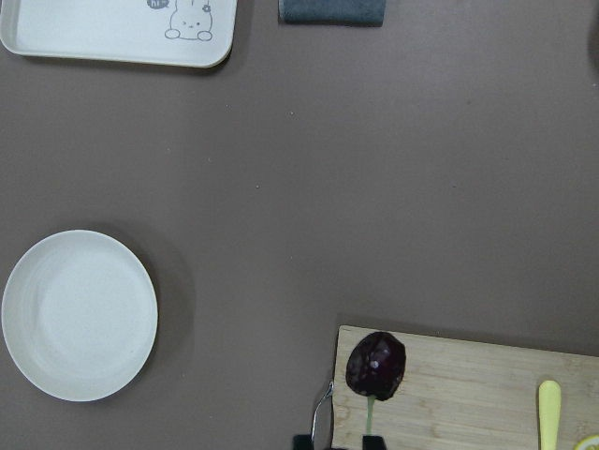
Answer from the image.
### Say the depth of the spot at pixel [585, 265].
Around 46 cm.

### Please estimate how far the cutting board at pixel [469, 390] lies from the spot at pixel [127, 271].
Around 41 cm.

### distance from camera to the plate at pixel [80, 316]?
Around 53 cm.

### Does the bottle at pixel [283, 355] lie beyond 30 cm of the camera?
Not visible.

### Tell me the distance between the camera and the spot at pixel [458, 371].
Around 46 cm.

